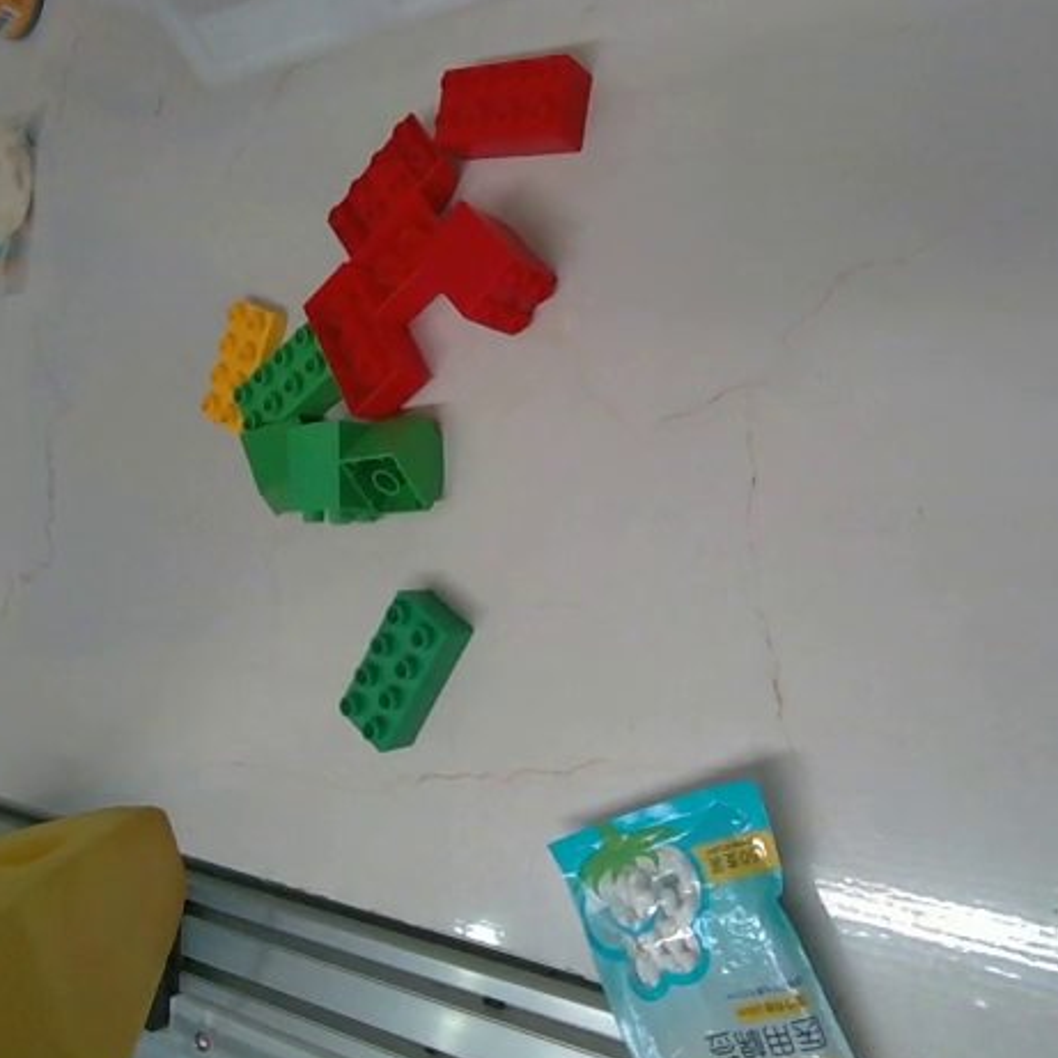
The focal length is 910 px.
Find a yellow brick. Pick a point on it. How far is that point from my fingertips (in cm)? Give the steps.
Where the fingertips would meet: pixel (625, 854), depth ≈ 9.4 cm
Yellow brick: pixel (258, 327), depth ≈ 44.3 cm
Forward = object depth - fingertip depth = 44.3 - 9.4 = 34.9 cm
Right of the fingertips ≈ -17.6 cm
Down from the fingertips ≈ -13.5 cm
Total distance = √(forward² + right² + down²) = √(34.9² + (-17.6)² + (-13.5)²) = 41.4 cm
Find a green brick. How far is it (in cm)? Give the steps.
Location: (421, 641)
Edge pixels: (367, 740), (440, 602)
Apparent size = √((440 - 367)² + (740 - 602)²) = 156 px
Real size ≈ 6.8 cm
Distance from the camera = focal length × real size / apparent size = 910 × 6.8 / 156 = 39.7 cm
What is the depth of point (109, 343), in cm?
52.8
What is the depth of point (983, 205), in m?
0.287
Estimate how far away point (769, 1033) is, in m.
0.297
